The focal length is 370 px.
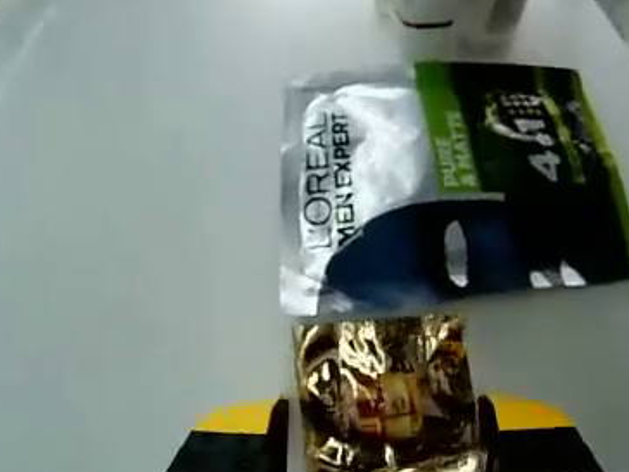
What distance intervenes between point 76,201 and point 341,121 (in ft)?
0.501

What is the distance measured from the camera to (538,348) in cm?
11.4

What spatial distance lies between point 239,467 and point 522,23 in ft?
0.828

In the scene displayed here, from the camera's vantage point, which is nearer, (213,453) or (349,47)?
(213,453)

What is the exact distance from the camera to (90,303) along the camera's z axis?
0.504ft

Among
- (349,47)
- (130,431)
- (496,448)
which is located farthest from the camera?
(349,47)

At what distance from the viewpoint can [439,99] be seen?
0.153 m

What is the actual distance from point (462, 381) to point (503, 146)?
10.0cm

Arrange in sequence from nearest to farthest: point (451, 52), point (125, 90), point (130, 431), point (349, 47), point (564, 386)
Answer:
point (564, 386) < point (130, 431) < point (451, 52) < point (349, 47) < point (125, 90)

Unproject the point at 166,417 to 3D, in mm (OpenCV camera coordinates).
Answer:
(-64, 74, 130)

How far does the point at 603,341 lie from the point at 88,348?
0.749 feet

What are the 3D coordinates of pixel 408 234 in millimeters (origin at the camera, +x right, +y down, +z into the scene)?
(35, -1, 135)

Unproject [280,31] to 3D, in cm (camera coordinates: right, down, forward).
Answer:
(-2.3, -11.9, 19.1)

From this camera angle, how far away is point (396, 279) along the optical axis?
0.430 ft

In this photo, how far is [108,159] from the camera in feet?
0.595

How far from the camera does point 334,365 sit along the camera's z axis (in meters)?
0.126

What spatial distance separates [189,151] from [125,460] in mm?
149

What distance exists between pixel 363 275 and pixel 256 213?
0.171 ft

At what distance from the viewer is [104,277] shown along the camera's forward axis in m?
0.157

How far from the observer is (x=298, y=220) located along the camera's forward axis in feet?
0.480

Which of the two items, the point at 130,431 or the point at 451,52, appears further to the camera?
the point at 451,52

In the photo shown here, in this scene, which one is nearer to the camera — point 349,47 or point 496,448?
point 496,448

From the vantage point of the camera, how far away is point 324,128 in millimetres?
159
